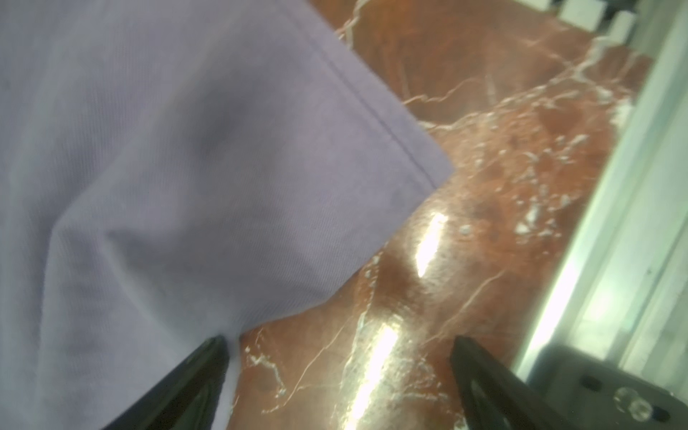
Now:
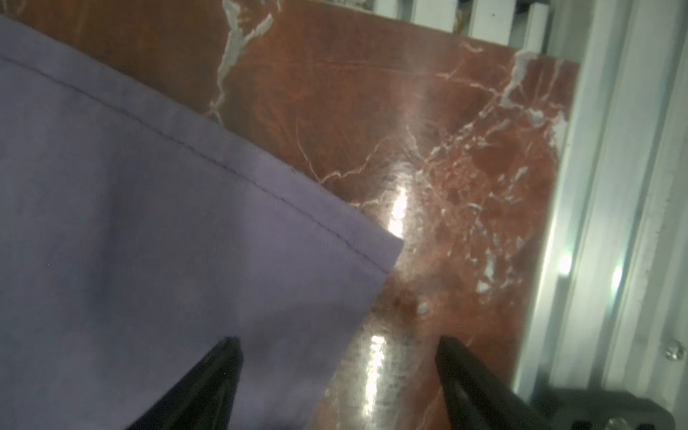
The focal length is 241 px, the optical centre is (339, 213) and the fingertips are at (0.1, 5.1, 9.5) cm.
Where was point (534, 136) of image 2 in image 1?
[598, 111]
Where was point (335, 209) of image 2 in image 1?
[410, 126]
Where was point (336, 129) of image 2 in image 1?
[431, 63]
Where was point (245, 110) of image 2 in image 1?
[369, 34]
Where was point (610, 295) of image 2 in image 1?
[646, 277]
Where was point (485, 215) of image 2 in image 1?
[538, 166]
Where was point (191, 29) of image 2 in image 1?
out of view
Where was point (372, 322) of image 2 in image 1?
[417, 226]
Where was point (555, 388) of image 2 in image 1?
[571, 348]
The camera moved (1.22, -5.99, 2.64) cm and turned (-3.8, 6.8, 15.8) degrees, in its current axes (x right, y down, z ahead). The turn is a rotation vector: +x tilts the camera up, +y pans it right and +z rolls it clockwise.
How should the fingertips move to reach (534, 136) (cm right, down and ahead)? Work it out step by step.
Match in image 1: (598, 111)
Lens distortion: small
Without the rotation = (598, 111) rotated by (3.8, -6.8, -15.8) degrees = (516, 44)
Parallax in y = 44 − 136 = -92 px
Pixels from centre = 44 − 213 = -169 px
Depth = (focal length × move down − pixels from centre × move ahead) ÷ parallax = (241 × (-5.99) − (-169) × 2.64) ÷ (-92) = (-1443.59 − (-446.16)) ÷ (-92) = -997.43 ÷ (-92) = 10.8 cm
Right of the camera ≈ 8.8 cm
Down from the camera ≈ -3.2 cm
Offset = (right, down, depth) − fingertips = (8.8, -3.2, 10.8) − (0.1, 5.1, 9.5) = (8.7, -8.3, 1.3) cm
If I closed now, would that point be between the fingertips? no
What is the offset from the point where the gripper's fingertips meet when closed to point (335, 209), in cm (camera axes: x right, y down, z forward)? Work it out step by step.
Match in image 1: (410, 126)
Lens distortion: small
Without the rotation = (410, 126) rotated by (3.8, -6.8, -15.8) degrees = (353, 97)
Parallax in y = 97 − 209 = -112 px
Pixels from centre = 97 − 213 = -116 px
Depth = (focal length × move down − pixels from centre × move ahead) ÷ parallax = (241 × (-5.99) − (-116) × 2.64) ÷ (-112) = (-1443.59 − (-306.24)) ÷ (-112) = -1137.35 ÷ (-112) = 10.2 cm
Right of the camera = (x − centre x) × depth ÷ focal length = (335 − 339) × 10.2 ÷ 241 = -0.2 cm
Down from the camera = (y − centre y) × depth ÷ focal length = (209 − 213) × 10.2 ÷ 241 = -0.2 cm
Offset = (right, down, depth) − fingertips = (-0.2, -0.2, 10.2) − (0.1, 5.1, 9.5) = (-0.3, -5.3, 0.7) cm
If I closed now, would that point be between the fingertips? no
